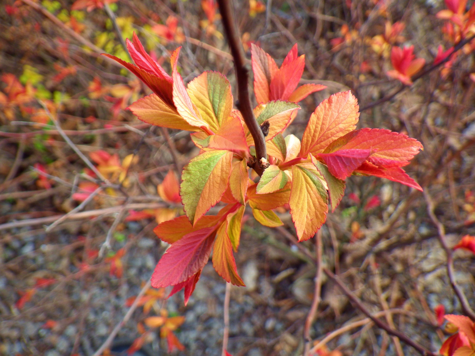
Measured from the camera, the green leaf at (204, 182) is 10.5 centimeters away.
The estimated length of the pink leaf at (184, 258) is 3.0 centimeters.
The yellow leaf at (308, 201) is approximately 1.2 centimeters in width.
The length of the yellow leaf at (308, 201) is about 2.5 centimeters.
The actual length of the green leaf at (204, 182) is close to 2.4 centimeters.
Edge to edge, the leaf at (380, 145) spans 1.2 centimeters.
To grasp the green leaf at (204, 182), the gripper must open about 1.4 centimeters.
